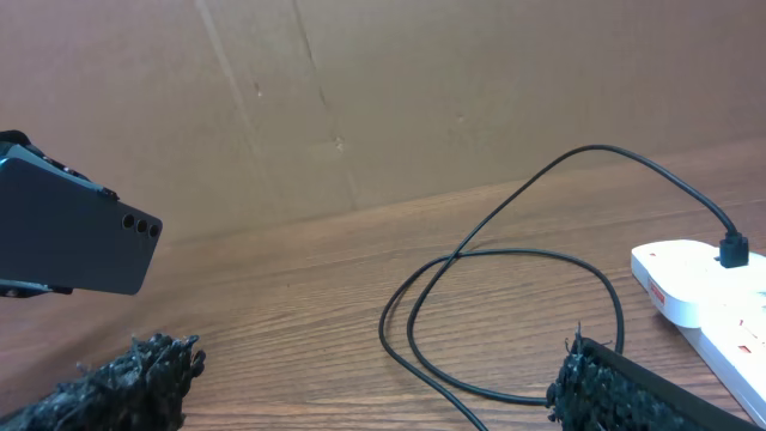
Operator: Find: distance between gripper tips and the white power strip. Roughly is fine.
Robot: ~274mm
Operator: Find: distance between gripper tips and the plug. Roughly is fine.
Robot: ~286mm
